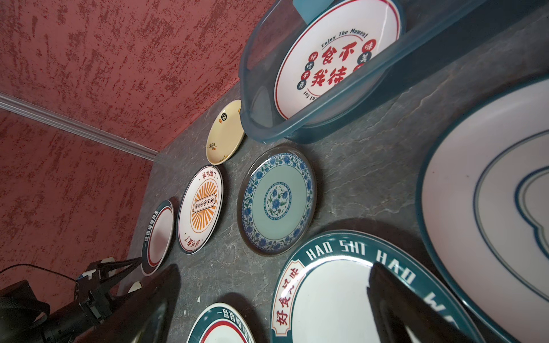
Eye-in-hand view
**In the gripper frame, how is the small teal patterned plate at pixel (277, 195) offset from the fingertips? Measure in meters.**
Right by 0.013 m, then down by 0.082 m, then forward by 0.183 m

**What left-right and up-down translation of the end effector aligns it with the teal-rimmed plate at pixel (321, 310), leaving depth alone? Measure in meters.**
Right by 0.054 m, then down by 0.128 m

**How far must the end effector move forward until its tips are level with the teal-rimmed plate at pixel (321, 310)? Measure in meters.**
About 0.054 m

